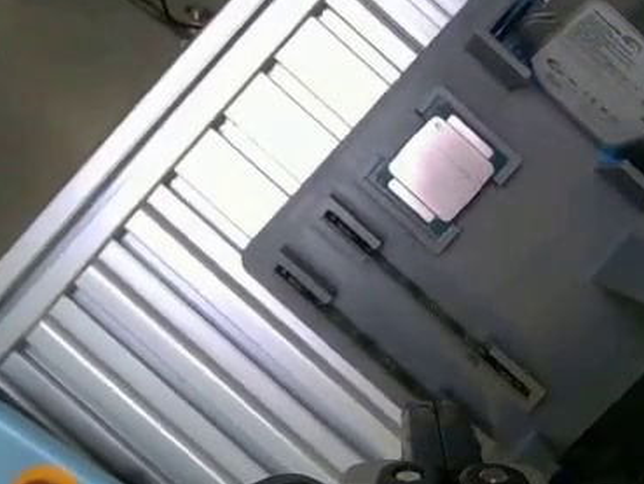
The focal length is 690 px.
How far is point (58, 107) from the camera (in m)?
1.194
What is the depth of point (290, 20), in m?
0.363
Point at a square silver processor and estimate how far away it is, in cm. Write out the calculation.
Position in the image: (440, 170)
Endpoints: (408, 204), (474, 134)
Apparent size = sqrt((474 - 408)**2 + (204 - 134)**2) = 96 px
Actual size ~ 4.8 cm
Distance = focal length * actual size / apparent size = 690 * 4.8 / 96 = 34.5 cm
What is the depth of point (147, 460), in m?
0.370
